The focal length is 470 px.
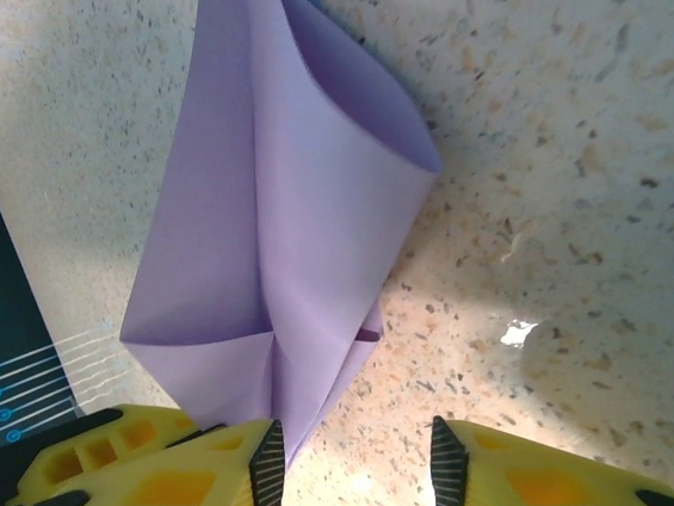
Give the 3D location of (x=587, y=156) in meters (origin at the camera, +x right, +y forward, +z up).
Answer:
(0.040, 0.073, 0.015)

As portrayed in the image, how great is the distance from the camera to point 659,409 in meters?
0.08

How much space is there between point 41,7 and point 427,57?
0.816ft

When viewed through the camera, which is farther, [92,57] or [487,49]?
[92,57]

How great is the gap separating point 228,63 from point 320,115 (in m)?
0.04

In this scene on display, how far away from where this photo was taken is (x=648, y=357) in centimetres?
7.5

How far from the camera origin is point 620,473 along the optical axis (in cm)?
6.4

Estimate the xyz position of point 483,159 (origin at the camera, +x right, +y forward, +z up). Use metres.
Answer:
(0.027, 0.087, 0.017)

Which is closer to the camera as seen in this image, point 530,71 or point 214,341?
point 530,71

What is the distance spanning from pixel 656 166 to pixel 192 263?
4.35 inches

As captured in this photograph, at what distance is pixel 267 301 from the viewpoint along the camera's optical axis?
5.80 inches

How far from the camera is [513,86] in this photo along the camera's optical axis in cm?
7.8

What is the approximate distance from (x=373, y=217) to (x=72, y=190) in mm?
288

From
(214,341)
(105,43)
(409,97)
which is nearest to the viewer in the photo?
(409,97)

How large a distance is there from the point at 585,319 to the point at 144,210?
203 millimetres

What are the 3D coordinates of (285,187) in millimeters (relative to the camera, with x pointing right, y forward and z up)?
(-13, 122, 17)

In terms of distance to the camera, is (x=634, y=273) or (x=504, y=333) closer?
(x=634, y=273)

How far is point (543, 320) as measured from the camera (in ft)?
0.28

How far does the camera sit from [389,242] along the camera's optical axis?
0.10 meters

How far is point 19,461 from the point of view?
14.4cm

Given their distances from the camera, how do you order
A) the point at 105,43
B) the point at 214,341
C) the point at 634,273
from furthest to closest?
the point at 105,43 > the point at 214,341 > the point at 634,273

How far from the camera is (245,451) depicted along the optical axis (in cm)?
7.4

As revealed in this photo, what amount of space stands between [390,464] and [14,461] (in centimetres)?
11.6
